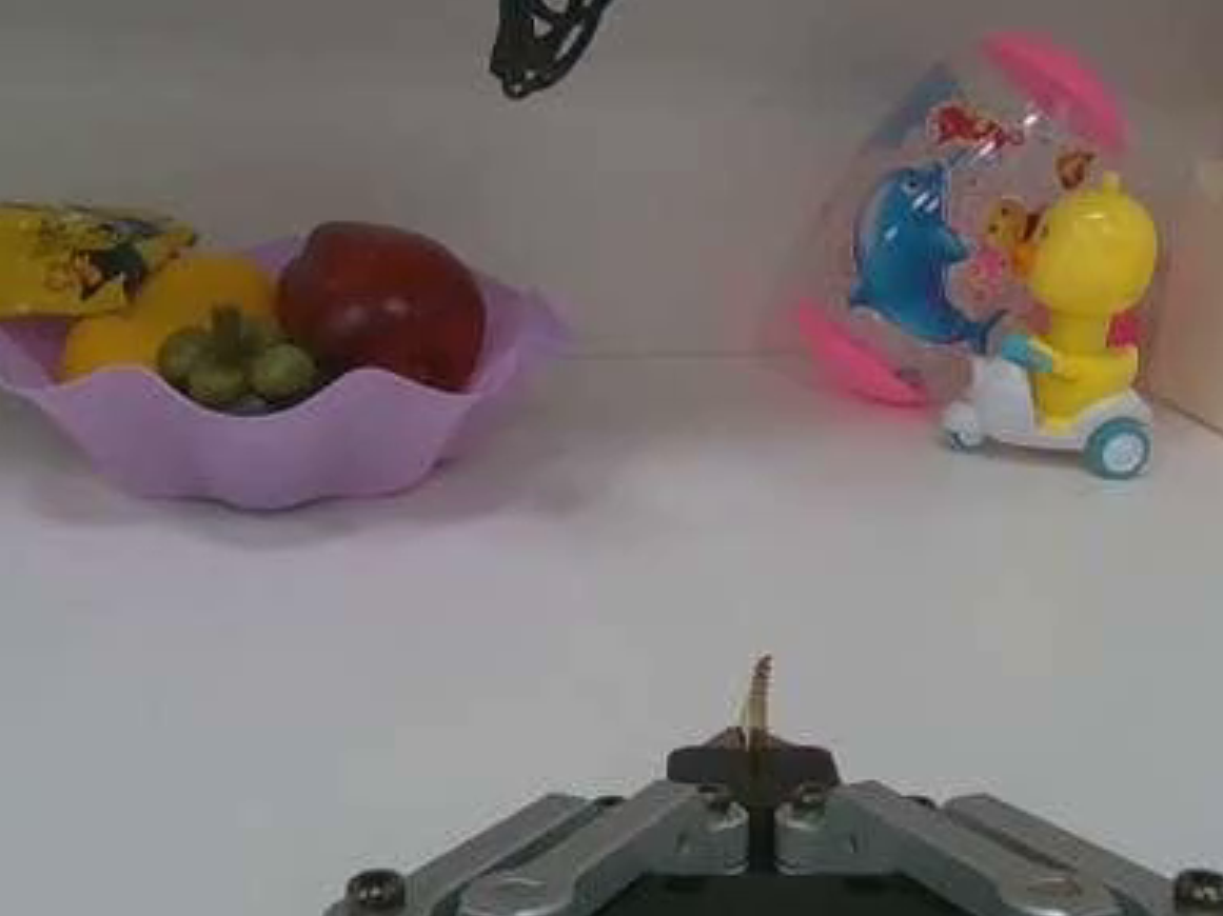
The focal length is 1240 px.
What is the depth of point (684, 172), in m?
0.610
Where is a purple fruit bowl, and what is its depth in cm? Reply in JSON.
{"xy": [371, 434], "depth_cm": 41.3}
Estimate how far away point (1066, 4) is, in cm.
64.3
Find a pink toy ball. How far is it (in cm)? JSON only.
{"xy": [905, 292], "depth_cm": 54.4}
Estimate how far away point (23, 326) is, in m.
0.441
